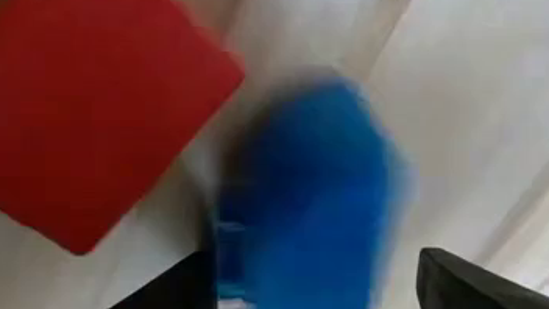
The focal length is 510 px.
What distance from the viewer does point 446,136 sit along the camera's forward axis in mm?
103

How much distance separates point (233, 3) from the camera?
8.4 cm

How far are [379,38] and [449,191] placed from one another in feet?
0.127

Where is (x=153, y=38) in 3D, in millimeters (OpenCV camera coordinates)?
(-15, -14, 63)

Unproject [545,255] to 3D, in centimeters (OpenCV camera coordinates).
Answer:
(6.7, 2.5, 12.3)

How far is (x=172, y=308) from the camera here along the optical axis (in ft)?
0.254

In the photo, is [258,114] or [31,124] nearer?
[31,124]

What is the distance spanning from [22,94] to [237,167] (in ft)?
0.143

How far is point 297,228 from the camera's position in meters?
0.083

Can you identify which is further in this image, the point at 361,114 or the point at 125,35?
the point at 361,114

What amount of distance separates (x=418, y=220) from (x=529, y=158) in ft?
0.089

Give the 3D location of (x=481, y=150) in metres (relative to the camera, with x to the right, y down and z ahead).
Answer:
(0.043, -0.001, 0.106)

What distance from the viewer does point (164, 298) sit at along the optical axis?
0.081 meters

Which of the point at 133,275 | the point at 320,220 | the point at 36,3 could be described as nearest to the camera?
the point at 36,3

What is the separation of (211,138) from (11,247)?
44mm

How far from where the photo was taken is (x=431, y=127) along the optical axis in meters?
0.101

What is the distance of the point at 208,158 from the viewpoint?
0.313ft

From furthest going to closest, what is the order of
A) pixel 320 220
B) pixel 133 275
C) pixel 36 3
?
pixel 133 275 → pixel 320 220 → pixel 36 3

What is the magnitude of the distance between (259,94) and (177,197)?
26 millimetres

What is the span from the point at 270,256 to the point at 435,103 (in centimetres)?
4.4

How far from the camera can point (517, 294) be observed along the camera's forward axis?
79mm

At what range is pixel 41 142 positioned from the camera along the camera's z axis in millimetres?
64

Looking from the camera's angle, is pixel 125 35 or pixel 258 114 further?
pixel 258 114
